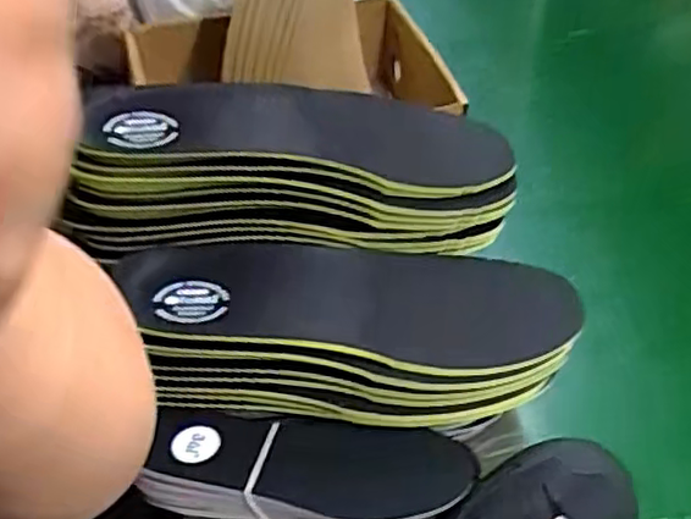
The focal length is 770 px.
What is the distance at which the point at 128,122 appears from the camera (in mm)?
496

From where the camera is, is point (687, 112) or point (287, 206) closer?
point (287, 206)

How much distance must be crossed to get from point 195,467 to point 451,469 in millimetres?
155

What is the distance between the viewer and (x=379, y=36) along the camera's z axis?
0.732m

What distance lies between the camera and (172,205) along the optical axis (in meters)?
0.503

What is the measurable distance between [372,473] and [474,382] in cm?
8.4

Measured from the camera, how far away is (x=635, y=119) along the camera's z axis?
1.205m

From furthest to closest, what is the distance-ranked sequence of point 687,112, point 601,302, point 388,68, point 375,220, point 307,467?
point 687,112, point 388,68, point 601,302, point 375,220, point 307,467

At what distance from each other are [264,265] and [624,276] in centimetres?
34.4

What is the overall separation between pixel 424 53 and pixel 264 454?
0.406 metres

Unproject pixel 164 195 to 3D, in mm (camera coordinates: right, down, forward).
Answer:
(-111, -38, 499)

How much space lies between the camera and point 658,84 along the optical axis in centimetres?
118.2

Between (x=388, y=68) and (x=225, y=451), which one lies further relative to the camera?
(x=388, y=68)

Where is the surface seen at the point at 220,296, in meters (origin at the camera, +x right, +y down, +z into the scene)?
(-0.074, 0.023, 0.476)

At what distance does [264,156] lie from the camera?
0.481 metres

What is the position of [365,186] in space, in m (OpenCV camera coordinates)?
(0.014, -0.046, 0.500)

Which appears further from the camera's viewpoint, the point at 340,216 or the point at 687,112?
the point at 687,112

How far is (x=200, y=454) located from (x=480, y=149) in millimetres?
267

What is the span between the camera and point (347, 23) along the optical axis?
2.178 ft

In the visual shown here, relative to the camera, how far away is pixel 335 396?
470 millimetres

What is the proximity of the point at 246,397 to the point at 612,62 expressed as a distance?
0.865 metres

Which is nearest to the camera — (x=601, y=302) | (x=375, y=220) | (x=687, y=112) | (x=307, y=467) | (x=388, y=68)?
(x=307, y=467)

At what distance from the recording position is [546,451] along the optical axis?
446 mm
